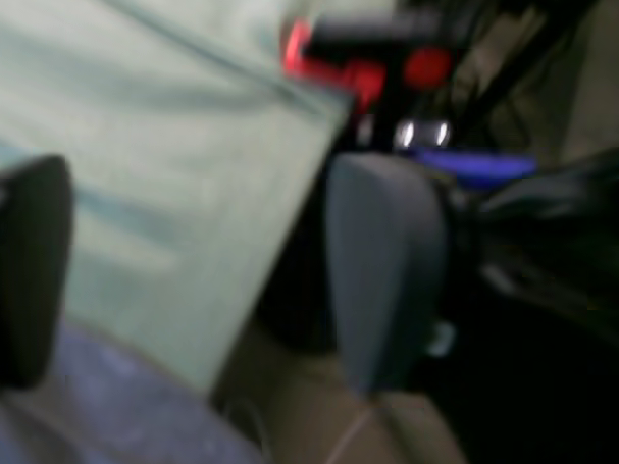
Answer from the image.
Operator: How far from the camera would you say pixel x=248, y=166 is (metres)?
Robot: 0.289 m
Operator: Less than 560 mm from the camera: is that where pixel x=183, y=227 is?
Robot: yep
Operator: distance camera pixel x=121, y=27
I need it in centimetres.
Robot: 29.8 cm
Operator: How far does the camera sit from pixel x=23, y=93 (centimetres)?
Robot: 27.0 cm
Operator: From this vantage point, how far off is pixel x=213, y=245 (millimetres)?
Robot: 271 mm
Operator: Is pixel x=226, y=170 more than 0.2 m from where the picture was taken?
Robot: yep
